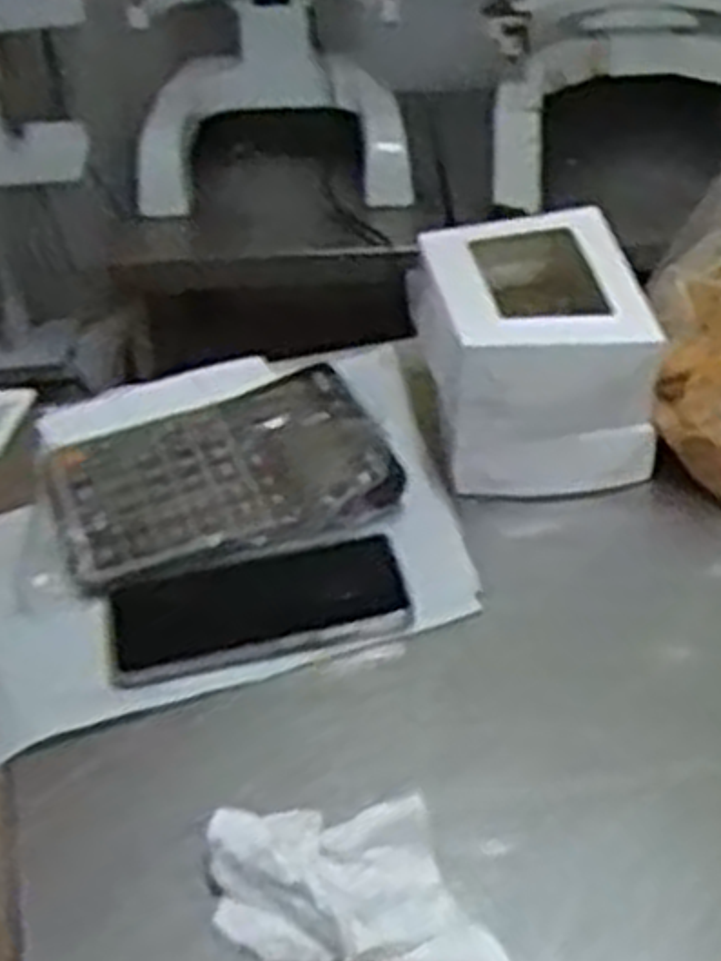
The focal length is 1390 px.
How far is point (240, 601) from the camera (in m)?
0.785
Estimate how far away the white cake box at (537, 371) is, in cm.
95.4
